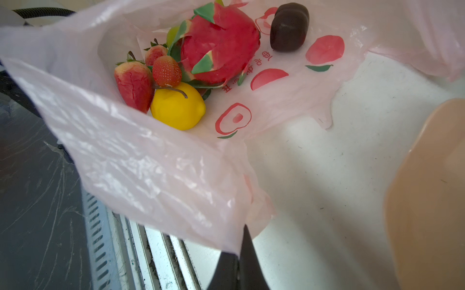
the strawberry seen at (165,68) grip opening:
0.035 m.
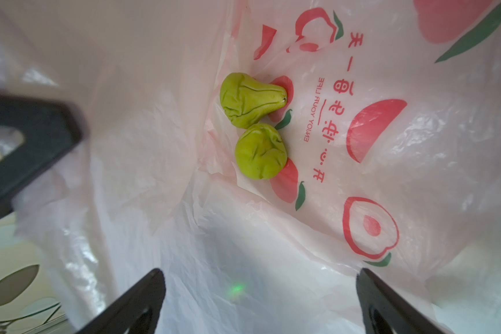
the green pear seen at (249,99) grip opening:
0.069 m.
